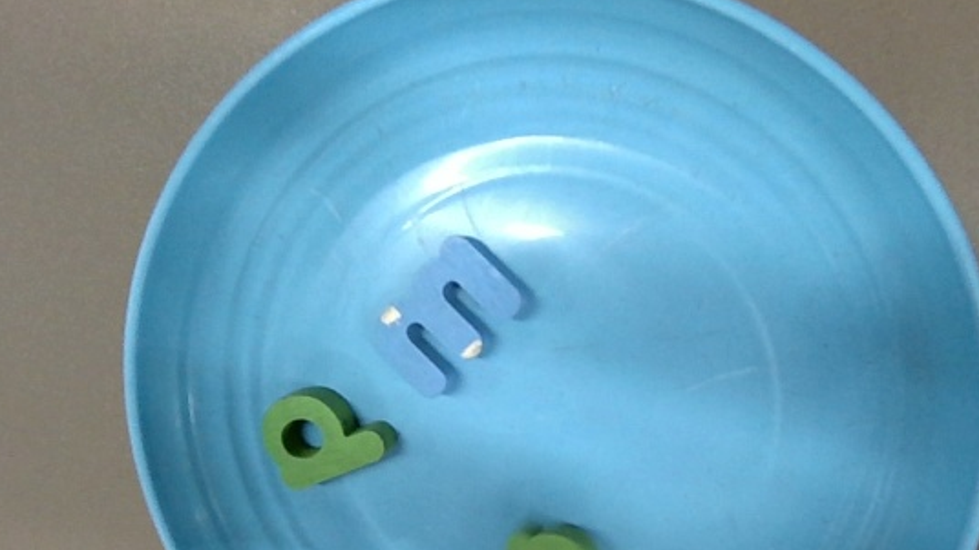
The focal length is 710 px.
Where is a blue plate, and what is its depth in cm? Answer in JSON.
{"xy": [793, 302], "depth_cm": 16.5}
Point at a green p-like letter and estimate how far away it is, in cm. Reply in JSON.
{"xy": [324, 439], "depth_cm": 18.4}
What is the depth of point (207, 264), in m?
0.170
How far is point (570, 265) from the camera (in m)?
0.172
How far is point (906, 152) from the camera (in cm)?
13.5
